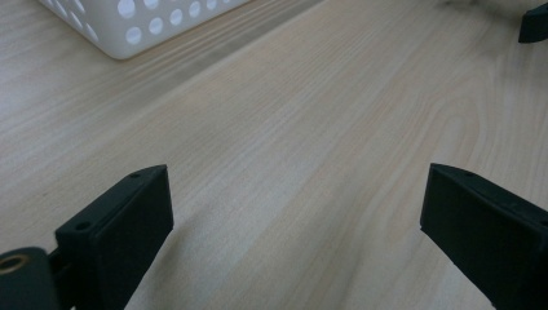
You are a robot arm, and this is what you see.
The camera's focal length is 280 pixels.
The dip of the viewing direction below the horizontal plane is 55°.
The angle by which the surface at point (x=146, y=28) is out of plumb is 6°.
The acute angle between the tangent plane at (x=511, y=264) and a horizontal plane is 84°.
